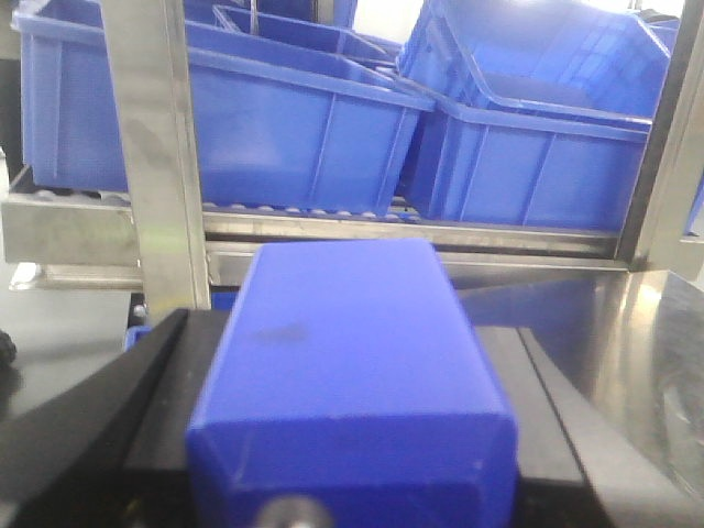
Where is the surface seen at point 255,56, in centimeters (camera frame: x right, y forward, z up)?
(-12.5, 85.8, 28.6)

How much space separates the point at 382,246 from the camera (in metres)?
0.119

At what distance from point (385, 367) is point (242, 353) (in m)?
0.022

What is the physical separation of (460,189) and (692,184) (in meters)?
0.293

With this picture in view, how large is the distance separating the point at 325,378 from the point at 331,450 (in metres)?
0.010

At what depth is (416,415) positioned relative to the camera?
0.066 meters

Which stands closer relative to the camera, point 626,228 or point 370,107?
point 370,107

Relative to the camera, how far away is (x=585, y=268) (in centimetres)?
72.8

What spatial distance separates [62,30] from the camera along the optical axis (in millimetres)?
515

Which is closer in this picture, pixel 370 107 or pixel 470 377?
pixel 470 377

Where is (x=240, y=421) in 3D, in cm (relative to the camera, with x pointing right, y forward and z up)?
(-1.2, 6.7, -2.2)

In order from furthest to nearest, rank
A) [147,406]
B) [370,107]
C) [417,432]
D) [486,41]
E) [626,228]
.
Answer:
[486,41] → [626,228] → [370,107] → [147,406] → [417,432]

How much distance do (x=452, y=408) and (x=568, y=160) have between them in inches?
28.69

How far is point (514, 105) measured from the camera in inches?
26.25

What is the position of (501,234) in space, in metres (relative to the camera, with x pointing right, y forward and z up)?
(0.216, 0.714, 0.006)

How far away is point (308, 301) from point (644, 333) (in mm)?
607

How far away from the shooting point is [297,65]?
0.880 meters

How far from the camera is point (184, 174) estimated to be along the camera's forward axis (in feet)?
1.670

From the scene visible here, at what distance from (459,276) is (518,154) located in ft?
0.578

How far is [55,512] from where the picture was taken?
0.198 ft

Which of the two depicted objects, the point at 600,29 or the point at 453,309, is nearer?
the point at 453,309

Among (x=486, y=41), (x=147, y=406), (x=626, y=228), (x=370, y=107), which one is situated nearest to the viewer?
(x=147, y=406)

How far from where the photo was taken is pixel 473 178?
699 mm
